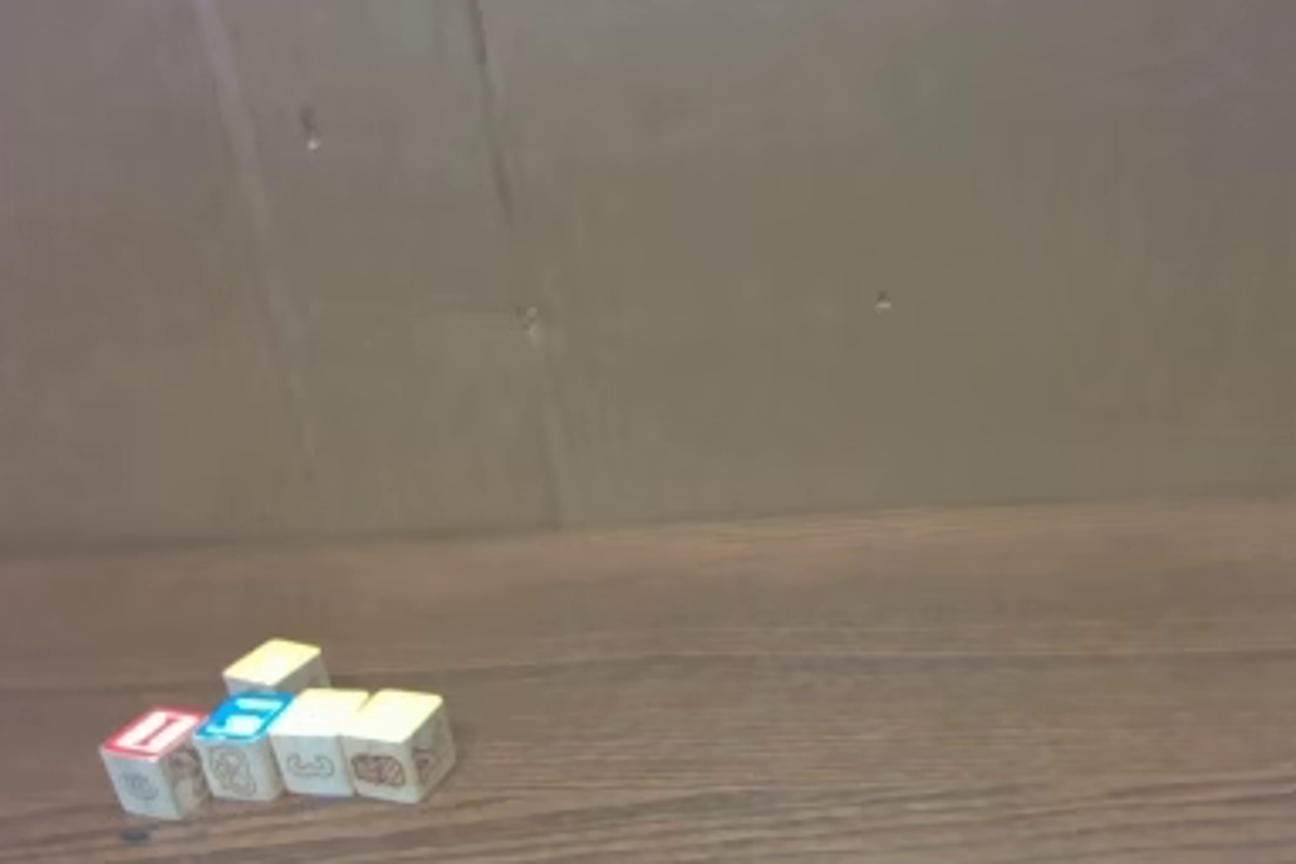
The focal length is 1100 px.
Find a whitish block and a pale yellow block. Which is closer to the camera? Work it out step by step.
Whitish block: pixel (150, 754), depth ≈ 41.3 cm
Pale yellow block: pixel (285, 666), depth ≈ 46.5 cm
Compare the depths: 41.3 < 46.5
Answer: whitish block
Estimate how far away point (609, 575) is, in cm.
58.4
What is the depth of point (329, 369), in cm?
62.3
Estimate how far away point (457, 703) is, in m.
0.484
